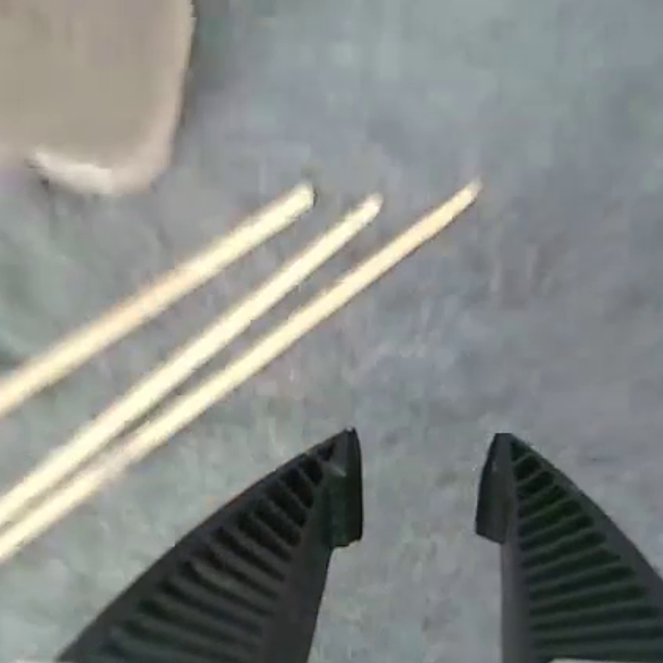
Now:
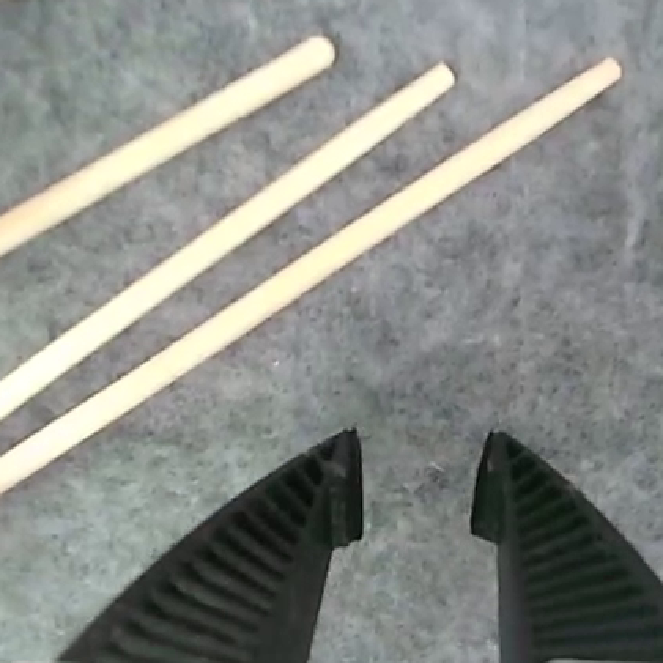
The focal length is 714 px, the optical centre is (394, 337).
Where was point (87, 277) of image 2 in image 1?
[184, 330]
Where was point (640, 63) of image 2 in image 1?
[492, 186]
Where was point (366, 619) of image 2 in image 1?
hidden
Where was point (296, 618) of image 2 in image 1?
on the gripper
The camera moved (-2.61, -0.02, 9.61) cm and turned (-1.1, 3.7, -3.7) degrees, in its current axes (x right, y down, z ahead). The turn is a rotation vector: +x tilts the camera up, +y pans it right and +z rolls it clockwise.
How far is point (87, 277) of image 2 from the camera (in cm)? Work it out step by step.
Match in image 1: (184, 330)
Lens distortion: small
With the camera's turn undone = (184, 330) rotated by (1.1, -3.7, 3.7) degrees = (134, 301)
Shift in x = 134 - 87 = 47 px
Pixels from centre = 134 - 394 = -260 px
Depth = (focal length * move right - pixels from centre * move ahead) / shift = (714 * (-2.61) - (-260) * 9.61) / 47 = (-1863.54 - (-2498.6)) / 47 = 635.06 / 47 = 13.5 cm
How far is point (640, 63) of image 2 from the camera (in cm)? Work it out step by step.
Match in image 1: (492, 186)
Lens distortion: small
With the camera's turn undone = (492, 186) rotated by (1.1, -3.7, 3.7) degrees = (456, 178)
Shift in x = 456 - 640 = -184 px
Pixels from centre = 456 - 394 = 62 px
Depth = (focal length * move right - pixels from centre * move ahead) / shift = (714 * (-2.61) - 62 * 9.61) / (-184) = (-1863.54 - 595.82) / (-184) = -2459.36 / (-184) = 13.4 cm
